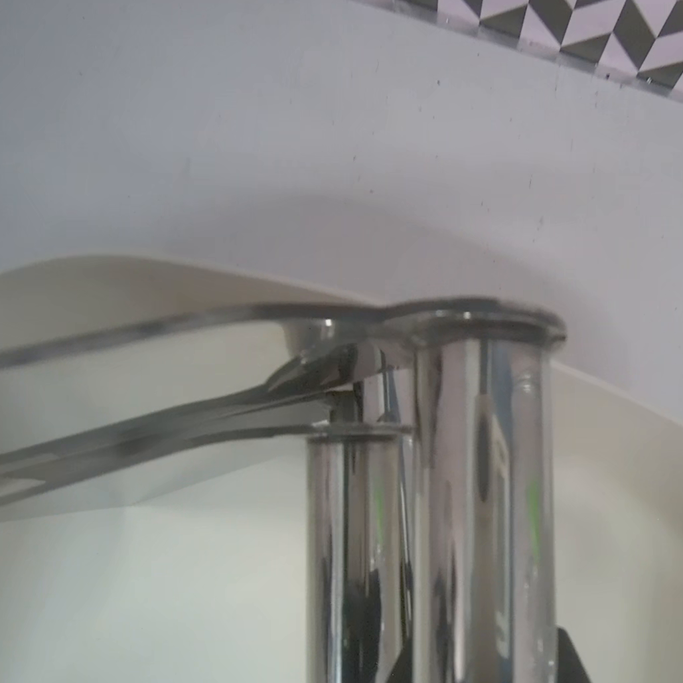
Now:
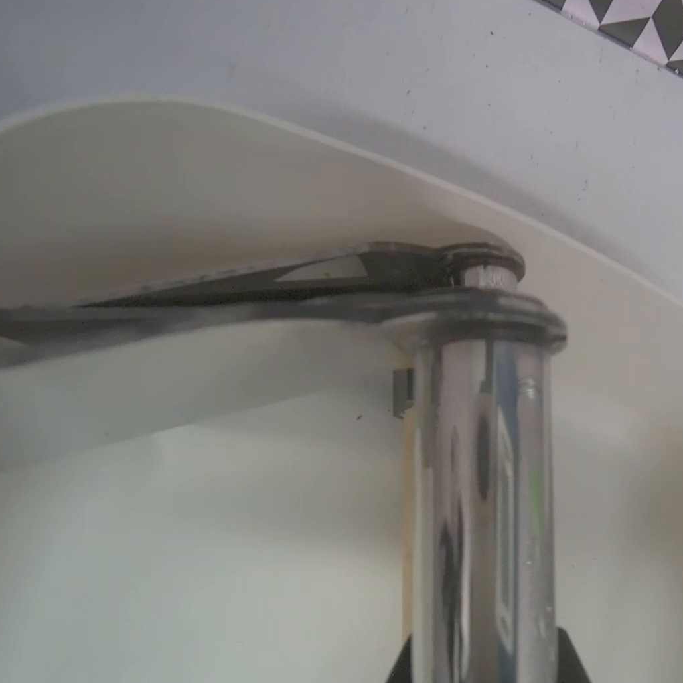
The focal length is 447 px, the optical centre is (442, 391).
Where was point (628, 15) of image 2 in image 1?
[587, 34]
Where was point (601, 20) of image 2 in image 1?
[561, 42]
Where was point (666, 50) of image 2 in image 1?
[634, 62]
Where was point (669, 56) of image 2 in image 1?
[638, 67]
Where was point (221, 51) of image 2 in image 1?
[171, 139]
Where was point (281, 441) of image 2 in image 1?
[231, 513]
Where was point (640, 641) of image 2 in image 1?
out of view
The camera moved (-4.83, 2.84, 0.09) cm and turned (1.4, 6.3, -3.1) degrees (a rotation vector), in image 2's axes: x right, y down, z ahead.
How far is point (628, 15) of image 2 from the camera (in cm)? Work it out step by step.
In image 1: (587, 34)
Lens distortion: small, but non-square pixels can throw off triangulation
Depth by eye ~ 26.6 cm
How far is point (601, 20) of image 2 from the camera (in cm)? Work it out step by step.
In image 1: (561, 42)
Lens distortion: small, but non-square pixels can throw off triangulation
Depth by eye ~ 27.0 cm
